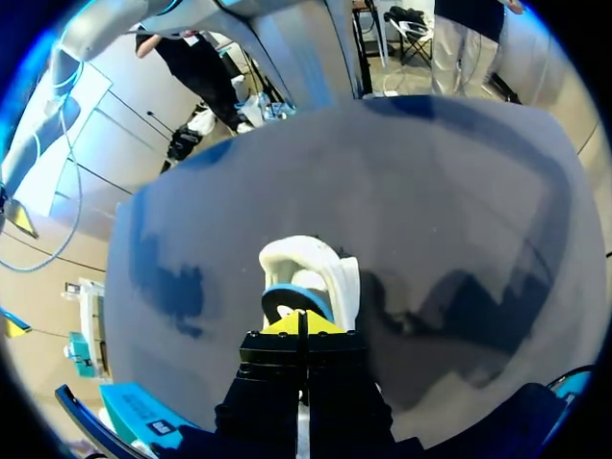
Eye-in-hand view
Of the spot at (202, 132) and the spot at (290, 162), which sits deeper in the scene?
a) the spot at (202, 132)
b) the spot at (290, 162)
a)
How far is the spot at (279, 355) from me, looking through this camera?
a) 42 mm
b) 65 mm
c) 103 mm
b)
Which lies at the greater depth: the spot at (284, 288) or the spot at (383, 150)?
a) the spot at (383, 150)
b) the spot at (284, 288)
a)
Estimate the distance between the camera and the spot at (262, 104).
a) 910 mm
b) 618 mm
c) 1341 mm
c)
